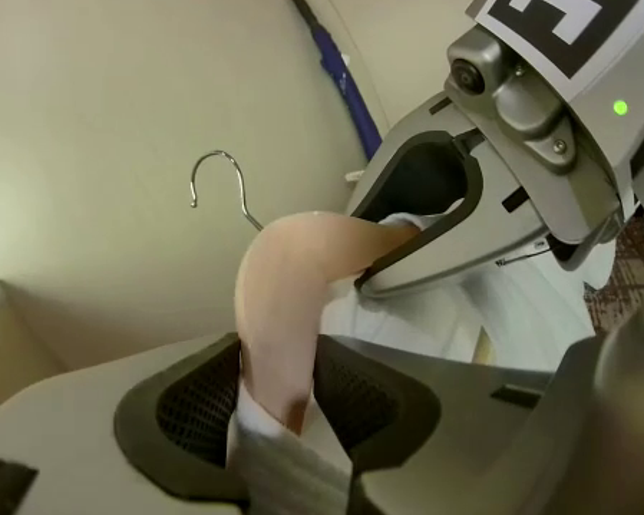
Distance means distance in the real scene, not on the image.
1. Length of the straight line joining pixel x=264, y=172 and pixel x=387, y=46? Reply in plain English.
Pixel x=264, y=172 and pixel x=387, y=46 sit about 53.4 cm from each other.
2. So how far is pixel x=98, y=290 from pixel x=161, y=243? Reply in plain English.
The straight-line distance between pixel x=98, y=290 and pixel x=161, y=243 is 11.3 cm.
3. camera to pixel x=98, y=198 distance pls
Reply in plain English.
From where the picture was taken, pixel x=98, y=198 is about 18.4 cm away.
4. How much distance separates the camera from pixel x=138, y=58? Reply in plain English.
The range from the camera to pixel x=138, y=58 is 17.3 cm.
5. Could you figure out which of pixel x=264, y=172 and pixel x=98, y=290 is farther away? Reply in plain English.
Of pixel x=264, y=172 and pixel x=98, y=290, the camera is farther from pixel x=264, y=172.
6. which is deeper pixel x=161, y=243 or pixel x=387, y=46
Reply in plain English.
Comparing pixel x=387, y=46 and pixel x=161, y=243, the more distant object is pixel x=387, y=46.
